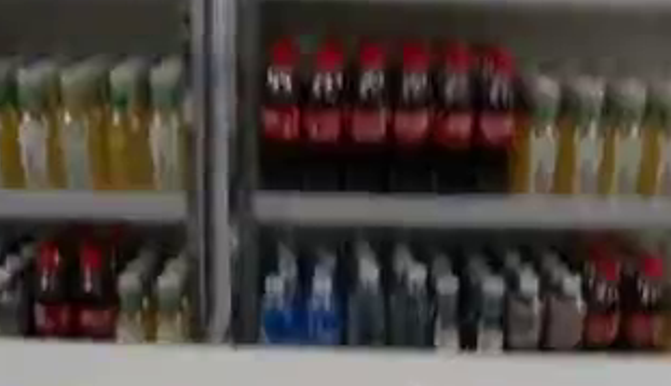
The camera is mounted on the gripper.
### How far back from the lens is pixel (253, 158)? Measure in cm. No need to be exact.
119 cm.

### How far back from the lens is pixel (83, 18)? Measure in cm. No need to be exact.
144 cm.

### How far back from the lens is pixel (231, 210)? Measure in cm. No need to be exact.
114 cm.

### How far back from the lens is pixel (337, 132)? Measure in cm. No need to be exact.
121 cm.

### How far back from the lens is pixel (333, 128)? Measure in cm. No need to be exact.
121 cm.

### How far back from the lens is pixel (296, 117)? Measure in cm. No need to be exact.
120 cm.

